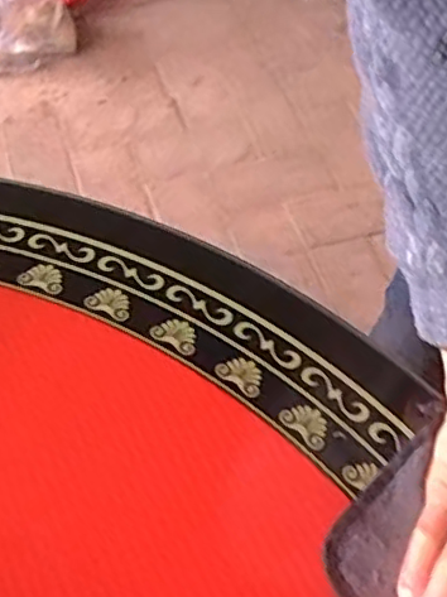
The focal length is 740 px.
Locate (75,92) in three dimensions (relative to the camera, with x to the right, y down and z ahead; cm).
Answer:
(-30.6, -42.5, 153.6)

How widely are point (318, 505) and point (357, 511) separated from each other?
0.025 metres

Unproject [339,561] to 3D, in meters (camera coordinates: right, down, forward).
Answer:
(0.063, 0.144, 0.406)

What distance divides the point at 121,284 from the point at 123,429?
0.356 ft

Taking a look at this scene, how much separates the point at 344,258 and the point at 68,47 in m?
0.765

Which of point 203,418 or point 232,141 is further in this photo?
point 232,141

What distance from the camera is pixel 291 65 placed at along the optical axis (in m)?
1.632

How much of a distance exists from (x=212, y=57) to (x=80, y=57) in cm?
28.2

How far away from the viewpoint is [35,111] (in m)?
1.503

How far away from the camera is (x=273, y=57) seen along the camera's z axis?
1.659m

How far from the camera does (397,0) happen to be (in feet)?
0.928

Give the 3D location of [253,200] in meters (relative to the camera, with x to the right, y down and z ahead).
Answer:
(0.056, -0.185, 1.393)

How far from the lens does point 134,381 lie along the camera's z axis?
1.582 feet

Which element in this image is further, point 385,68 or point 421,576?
point 421,576

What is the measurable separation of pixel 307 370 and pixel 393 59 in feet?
0.760

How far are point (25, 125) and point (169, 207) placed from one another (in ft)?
1.136

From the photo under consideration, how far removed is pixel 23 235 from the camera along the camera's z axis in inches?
21.46

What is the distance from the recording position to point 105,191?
1.358 m

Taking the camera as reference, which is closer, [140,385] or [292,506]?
[292,506]

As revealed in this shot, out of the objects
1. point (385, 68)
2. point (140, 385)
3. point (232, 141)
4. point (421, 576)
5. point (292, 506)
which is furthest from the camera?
point (232, 141)

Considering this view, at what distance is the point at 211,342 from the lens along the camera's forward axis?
0.495 meters

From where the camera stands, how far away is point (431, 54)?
29.3cm

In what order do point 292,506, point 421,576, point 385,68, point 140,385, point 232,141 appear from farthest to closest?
point 232,141 → point 140,385 → point 292,506 → point 421,576 → point 385,68
